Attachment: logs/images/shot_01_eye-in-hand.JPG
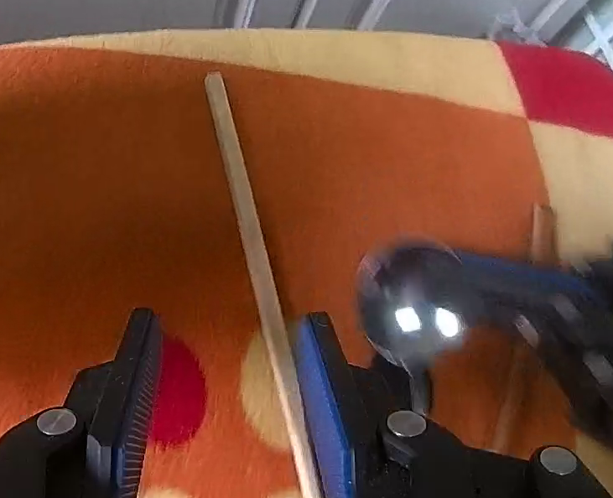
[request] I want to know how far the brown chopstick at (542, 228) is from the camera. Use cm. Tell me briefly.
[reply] Its depth is about 21.4 cm.
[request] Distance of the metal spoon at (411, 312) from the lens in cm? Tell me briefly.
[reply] The camera is 15.8 cm from the metal spoon at (411, 312).
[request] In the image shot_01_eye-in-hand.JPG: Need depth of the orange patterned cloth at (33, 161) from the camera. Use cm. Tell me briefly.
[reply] Depth: 15.7 cm.
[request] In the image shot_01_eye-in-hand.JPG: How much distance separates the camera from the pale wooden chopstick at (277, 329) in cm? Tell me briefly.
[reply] 16.5 cm, roughly.
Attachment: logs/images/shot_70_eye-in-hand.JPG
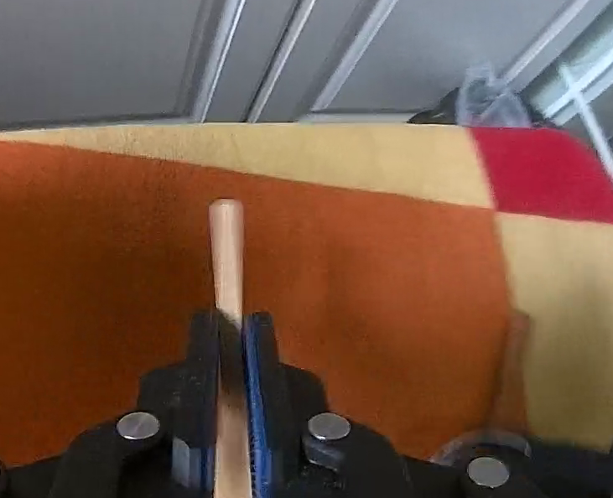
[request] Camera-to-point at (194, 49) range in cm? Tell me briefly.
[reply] Approximately 49.5 cm.
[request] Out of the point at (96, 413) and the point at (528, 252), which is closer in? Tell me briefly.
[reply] Closer: the point at (96, 413)
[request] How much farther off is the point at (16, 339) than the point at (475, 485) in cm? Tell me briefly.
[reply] 7.8 cm more distance.
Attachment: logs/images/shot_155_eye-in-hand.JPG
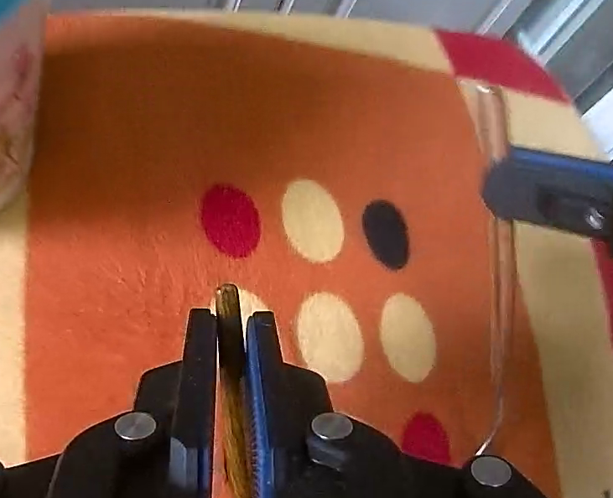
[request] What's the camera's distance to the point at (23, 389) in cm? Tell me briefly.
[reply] It's about 17.1 cm away.
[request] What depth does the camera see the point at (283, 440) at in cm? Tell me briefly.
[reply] It's about 8.2 cm away.
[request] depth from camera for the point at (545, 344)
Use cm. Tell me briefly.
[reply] Close to 27.4 cm.
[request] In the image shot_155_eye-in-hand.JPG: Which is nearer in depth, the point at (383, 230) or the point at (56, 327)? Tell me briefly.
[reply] The point at (56, 327) is nearer the lens.
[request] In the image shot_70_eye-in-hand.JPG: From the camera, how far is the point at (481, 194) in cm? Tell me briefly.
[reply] It's about 24.0 cm away.
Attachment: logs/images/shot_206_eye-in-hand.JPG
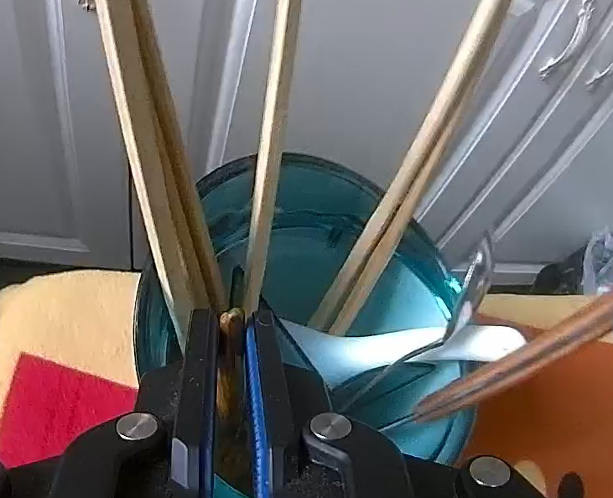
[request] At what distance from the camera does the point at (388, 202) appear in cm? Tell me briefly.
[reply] Approximately 18.2 cm.
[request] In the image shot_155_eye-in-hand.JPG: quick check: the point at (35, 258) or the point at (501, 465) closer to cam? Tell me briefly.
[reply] The point at (501, 465) is nearer.
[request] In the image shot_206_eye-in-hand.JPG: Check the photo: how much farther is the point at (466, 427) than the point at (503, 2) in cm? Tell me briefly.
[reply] Roughly 3.4 cm farther from the camera.
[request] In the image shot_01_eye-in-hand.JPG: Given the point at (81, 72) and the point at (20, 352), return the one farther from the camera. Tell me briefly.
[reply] The point at (81, 72) is the more distant one.
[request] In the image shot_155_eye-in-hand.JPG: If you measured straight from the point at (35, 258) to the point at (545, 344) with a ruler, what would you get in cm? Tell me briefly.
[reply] It comes to 26.8 cm.
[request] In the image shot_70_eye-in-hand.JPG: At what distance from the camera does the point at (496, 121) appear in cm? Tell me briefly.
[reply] Somewhere near 60.6 cm.
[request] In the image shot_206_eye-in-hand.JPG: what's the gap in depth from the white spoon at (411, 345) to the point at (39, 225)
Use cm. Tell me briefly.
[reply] Looks like 45.6 cm.
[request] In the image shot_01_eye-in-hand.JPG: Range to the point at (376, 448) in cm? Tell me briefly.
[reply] The camera is 8.1 cm from the point at (376, 448).
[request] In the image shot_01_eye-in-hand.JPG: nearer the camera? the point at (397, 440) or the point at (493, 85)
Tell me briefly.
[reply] The nearer one is the point at (397, 440).
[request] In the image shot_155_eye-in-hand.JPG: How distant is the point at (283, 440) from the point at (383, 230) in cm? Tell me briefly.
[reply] Approximately 18.7 cm.
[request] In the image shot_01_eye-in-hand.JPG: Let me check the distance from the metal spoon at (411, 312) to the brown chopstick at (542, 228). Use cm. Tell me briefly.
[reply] About 9.6 cm, straight-line.
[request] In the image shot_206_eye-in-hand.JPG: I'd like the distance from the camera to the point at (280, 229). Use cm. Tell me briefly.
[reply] I'd say 19.4 cm.
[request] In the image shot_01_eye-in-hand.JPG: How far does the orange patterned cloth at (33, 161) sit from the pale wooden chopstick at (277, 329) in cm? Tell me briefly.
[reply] Somewhere around 10.0 cm.
